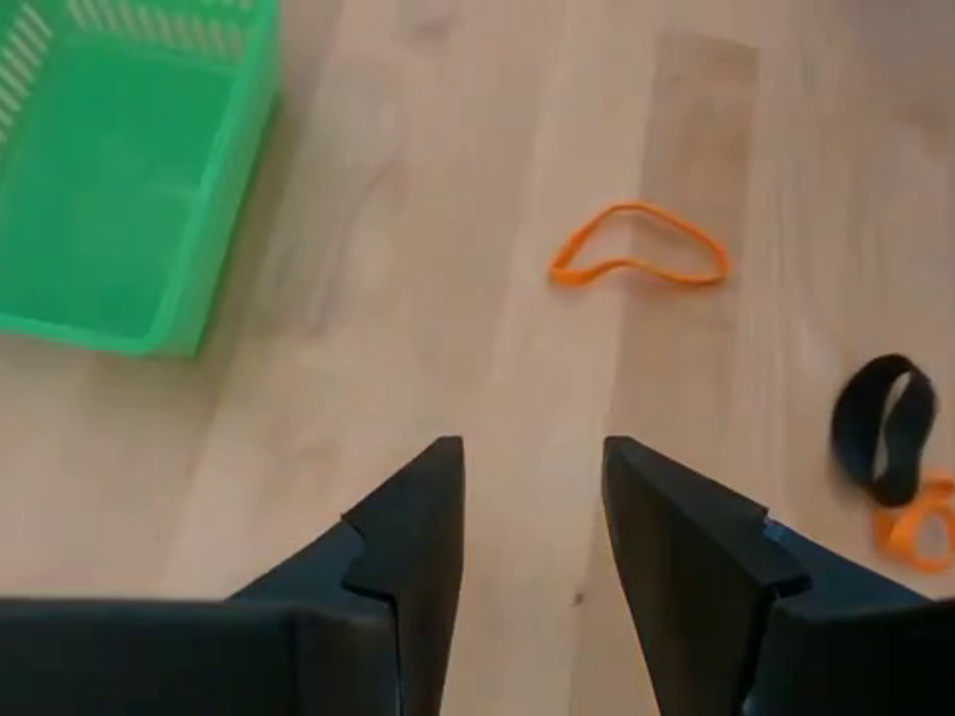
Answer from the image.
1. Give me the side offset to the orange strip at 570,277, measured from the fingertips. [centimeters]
2.4 centimetres right
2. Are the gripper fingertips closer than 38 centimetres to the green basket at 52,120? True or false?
true
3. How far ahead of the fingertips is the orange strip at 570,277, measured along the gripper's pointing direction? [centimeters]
around 15.6 centimetres
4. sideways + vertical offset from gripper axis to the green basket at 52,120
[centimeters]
17.8 centimetres left and 6.0 centimetres up
